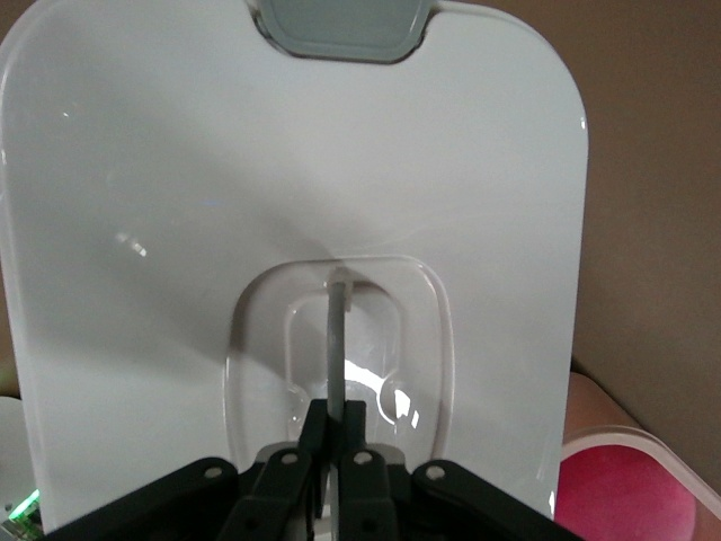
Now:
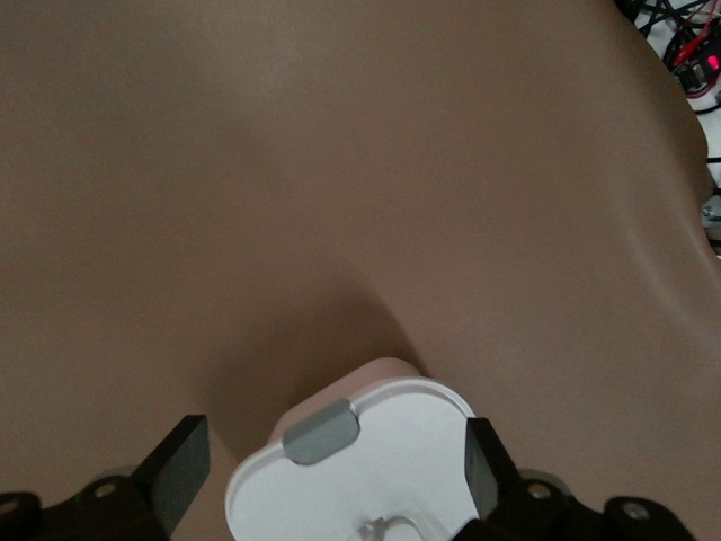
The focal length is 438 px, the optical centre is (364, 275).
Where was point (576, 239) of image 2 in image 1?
out of view
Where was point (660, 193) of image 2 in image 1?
out of view
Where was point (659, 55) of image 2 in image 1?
out of view
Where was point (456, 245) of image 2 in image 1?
[618, 241]
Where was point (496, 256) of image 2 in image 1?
[669, 244]
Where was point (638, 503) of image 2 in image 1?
on the gripper
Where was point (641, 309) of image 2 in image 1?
out of view
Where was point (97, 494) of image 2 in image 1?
on the gripper
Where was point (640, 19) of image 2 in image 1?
out of view
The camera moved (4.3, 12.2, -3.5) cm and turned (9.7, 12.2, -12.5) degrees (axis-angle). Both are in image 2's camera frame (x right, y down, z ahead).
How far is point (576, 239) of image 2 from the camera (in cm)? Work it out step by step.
In image 1: out of view, so can't triangulate
Estimated depth: about 50.8 cm
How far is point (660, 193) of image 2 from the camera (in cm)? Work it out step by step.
In image 1: out of view, so can't triangulate
Estimated depth: about 50.4 cm
